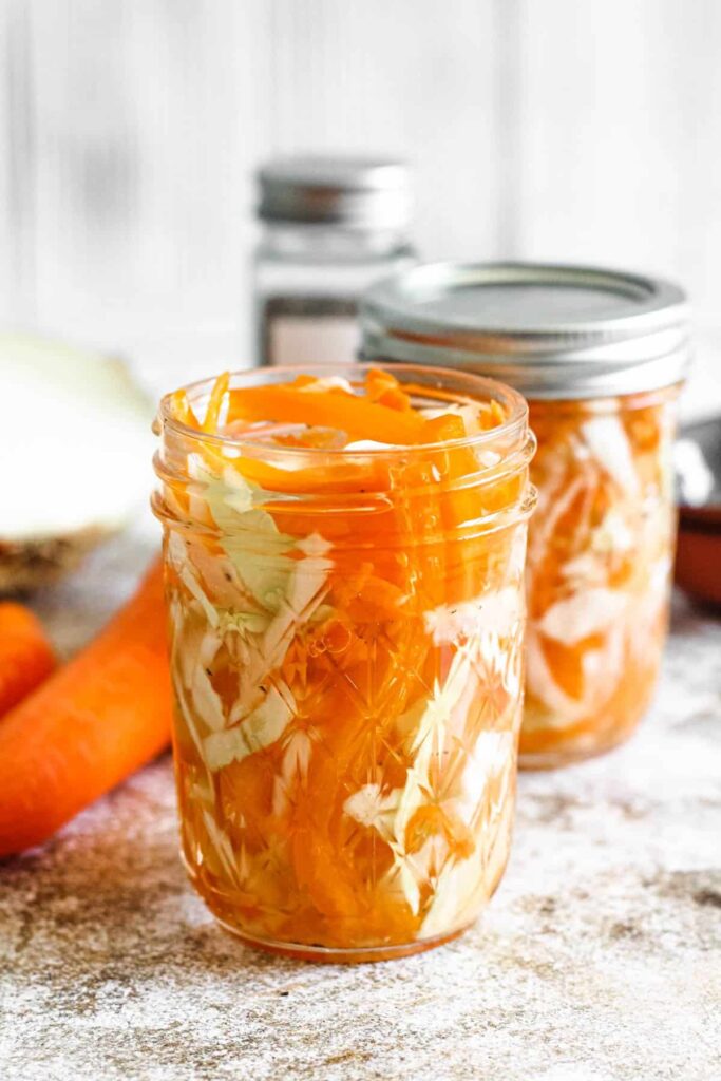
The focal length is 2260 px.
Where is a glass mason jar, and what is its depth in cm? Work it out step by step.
Location: (344, 669)
Endpoints: (344, 371), (344, 959)
Span in pixels = 959 − 371 = 588 px
Physical span ≈ 10.2 cm
Distance = focal length × physical span ÷ span in pixels = 2260 × 10.2 ÷ 588 = 39.2 cm
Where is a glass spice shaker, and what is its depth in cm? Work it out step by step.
Location: (323, 253)
Endpoints: (284, 363), (358, 158)
Span in pixels = √((358 − 284)² + (363 − 158)²) = 218 px
Physical span ≈ 6.1 cm
Distance = focal length × physical span ÷ span in pixels = 2260 × 6.1 ÷ 218 = 63.2 cm
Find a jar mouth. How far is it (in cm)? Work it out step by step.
Location: (355, 372)
Endpoints: (160, 414), (527, 404)
Span in pixels = √((527 − 160)² + (414 − 404)²) = 367 px
Physical span ≈ 6.7 cm
Distance = focal length × physical span ÷ span in pixels = 2260 × 6.7 ÷ 367 = 41.3 cm
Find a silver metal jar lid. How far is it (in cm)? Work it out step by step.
Location: (532, 324)
Endpoints: (360, 311), (687, 341)
Span in pixels = √((687 − 360)² + (341 − 311)²) = 328 px
Physical span ≈ 6.7 cm
Distance = focal length × physical span ÷ span in pixels = 2260 × 6.7 ÷ 328 = 46.2 cm
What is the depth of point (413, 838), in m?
0.394
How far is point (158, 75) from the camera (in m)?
0.776
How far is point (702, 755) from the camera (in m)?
0.485
